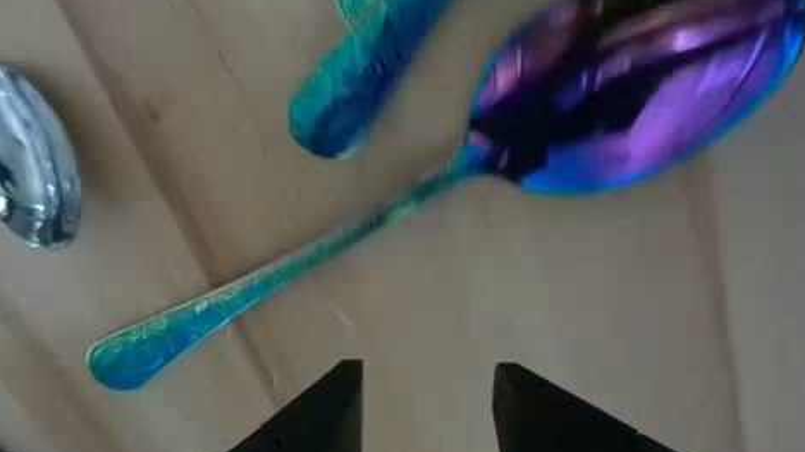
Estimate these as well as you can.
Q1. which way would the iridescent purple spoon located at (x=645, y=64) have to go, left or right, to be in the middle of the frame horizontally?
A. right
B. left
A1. B.

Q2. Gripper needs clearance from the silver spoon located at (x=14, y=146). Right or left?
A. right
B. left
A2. A.

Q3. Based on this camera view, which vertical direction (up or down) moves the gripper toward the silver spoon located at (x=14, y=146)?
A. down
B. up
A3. B.

